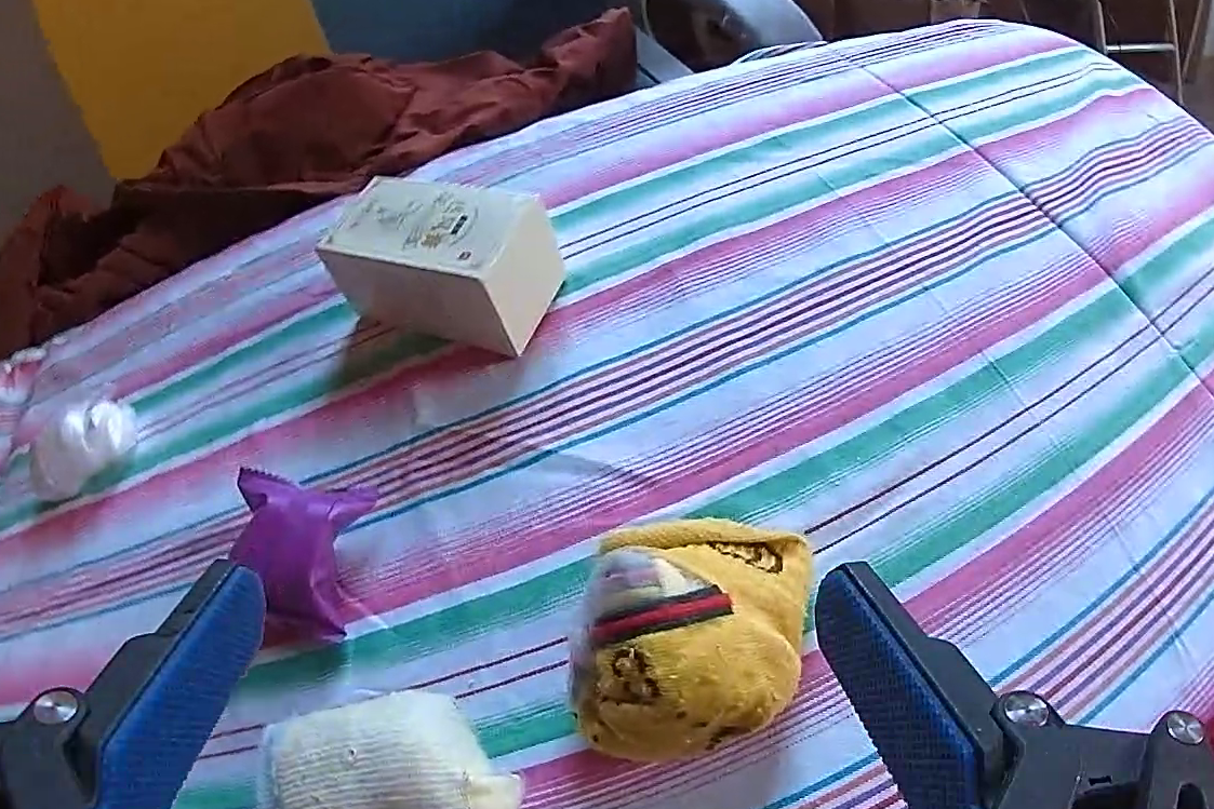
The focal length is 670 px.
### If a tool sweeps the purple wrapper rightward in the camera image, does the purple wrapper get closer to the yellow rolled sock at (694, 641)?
yes

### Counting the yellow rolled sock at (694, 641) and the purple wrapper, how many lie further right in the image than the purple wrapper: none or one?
one

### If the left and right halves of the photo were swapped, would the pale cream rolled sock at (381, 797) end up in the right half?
yes

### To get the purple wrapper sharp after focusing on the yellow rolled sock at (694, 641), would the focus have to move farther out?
yes

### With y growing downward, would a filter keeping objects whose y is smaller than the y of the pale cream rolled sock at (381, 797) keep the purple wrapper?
yes

